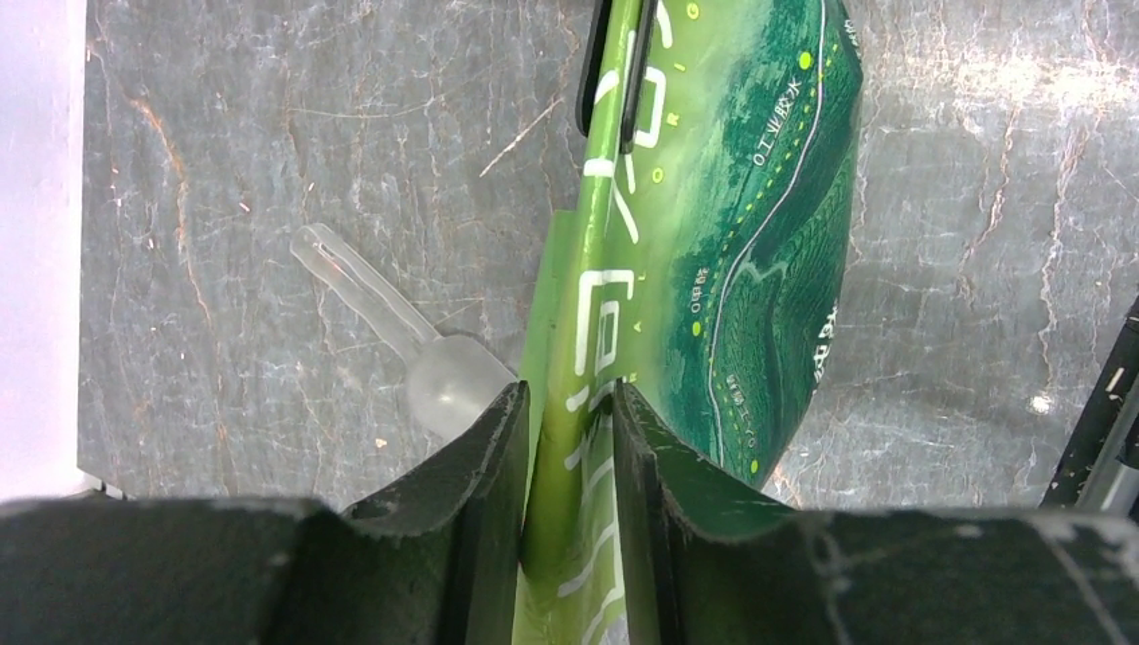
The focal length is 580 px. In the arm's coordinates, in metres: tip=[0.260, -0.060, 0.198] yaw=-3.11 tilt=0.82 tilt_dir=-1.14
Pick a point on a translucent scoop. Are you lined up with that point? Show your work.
Translucent scoop: pixel (457, 375)
Where the gripper would land, going straight down: (572, 396)
Offset right in the picture ≈ -0.146 m
Offset up in the picture ≈ -0.043 m (measured in the arm's xy plane; from this camera angle, the point appears above the landing spot)
Picture right, in the arm's axes = (cos(yaw), sin(yaw)) = (cos(-3.11), sin(-3.11)) = (-1.000, -0.032)
Picture up, in the arm's axes = (-sin(yaw), cos(yaw)) = (0.032, -1.000)
Move = offset right × picture right + offset up × picture up = -0.146 × (-1.000, -0.032) + (-0.043) × (0.032, -1.000) = (0.145, 0.048) m
Goal = tip + move = (0.260, -0.060) + (0.145, 0.048) = (0.405, -0.012) m
Length of the move = √(0.145² + 0.048²) = 0.153 m
Lined up (within 0.02 m)? 0.153 ≥ 0.02, so no
